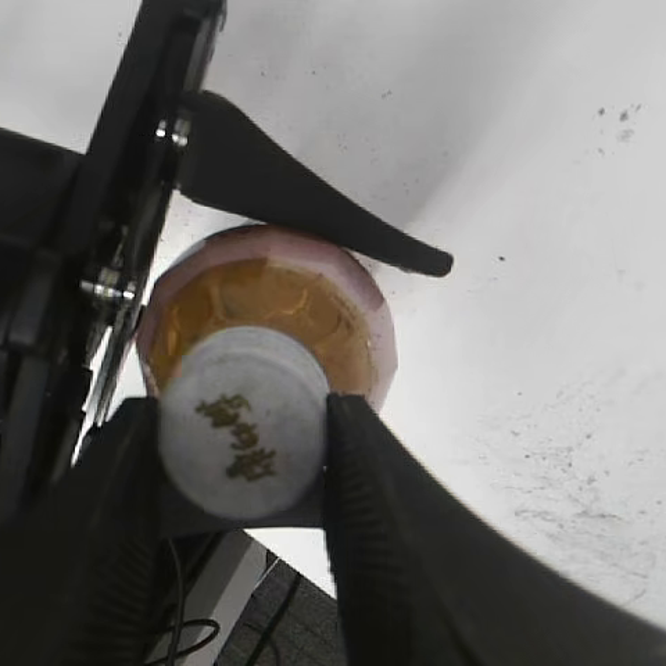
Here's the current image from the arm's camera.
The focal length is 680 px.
Question: What planar nudge makes the fingers point straight at the cap @ (242, 437) (cm)?
Answer: Left: 0.1 cm, then up: 1.1 cm

Question: Say the depth of the cap @ (242, 437). I need it in cm.
Answer: 10.6 cm

